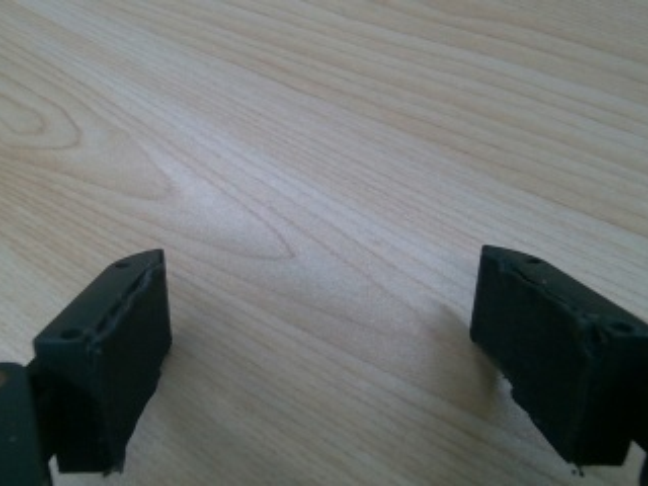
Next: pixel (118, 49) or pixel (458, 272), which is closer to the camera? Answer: pixel (458, 272)
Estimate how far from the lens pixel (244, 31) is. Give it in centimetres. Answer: 16.2
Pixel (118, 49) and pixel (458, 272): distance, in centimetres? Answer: 13.9
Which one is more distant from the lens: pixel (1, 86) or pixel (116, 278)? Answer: pixel (1, 86)
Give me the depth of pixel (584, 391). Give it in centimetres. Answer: 6.5
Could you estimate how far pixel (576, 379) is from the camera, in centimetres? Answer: 6.6
